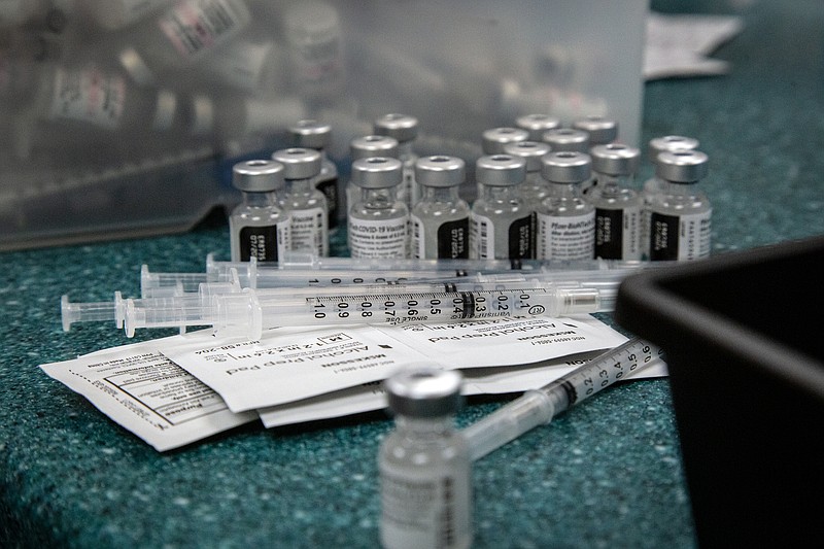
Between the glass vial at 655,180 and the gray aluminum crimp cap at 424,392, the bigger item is the glass vial.
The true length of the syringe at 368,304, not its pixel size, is 5.3 inches.
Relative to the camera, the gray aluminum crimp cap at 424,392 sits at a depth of 11.1 inches.
